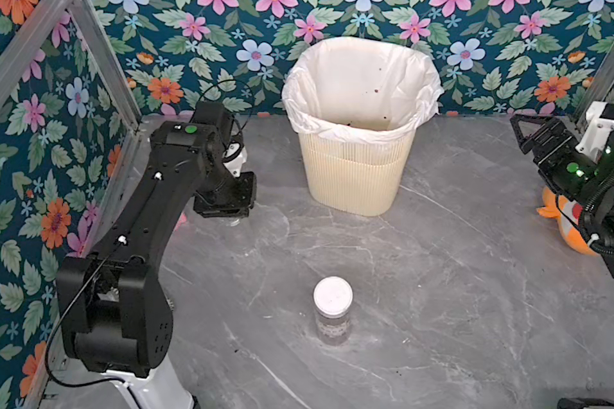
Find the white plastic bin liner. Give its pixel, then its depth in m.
(351, 88), 0.987 m
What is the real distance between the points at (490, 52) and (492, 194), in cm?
33.9
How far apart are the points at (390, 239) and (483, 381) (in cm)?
31.5
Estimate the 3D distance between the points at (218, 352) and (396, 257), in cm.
39.1
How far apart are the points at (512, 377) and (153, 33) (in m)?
1.011
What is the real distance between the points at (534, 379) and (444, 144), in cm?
55.4
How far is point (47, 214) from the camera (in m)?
0.926
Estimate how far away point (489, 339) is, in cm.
87.2
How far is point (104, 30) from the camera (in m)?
1.057
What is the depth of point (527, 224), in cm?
102.7
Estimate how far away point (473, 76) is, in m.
1.170
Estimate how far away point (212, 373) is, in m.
0.835
